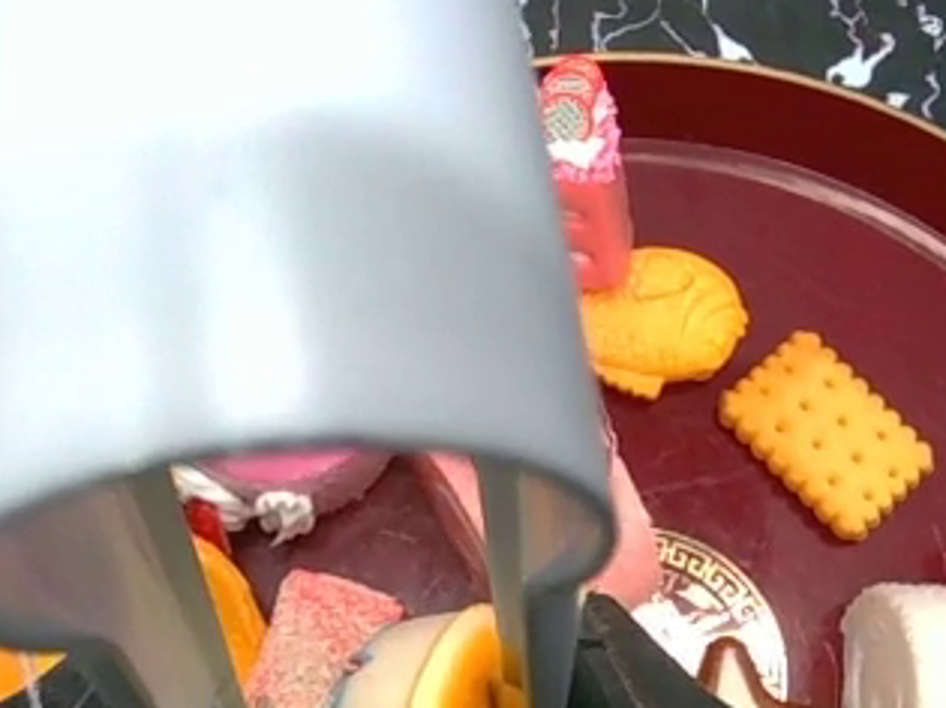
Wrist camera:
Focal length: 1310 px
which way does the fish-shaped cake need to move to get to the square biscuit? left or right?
Right.
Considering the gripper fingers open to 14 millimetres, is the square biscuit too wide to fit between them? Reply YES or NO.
YES.
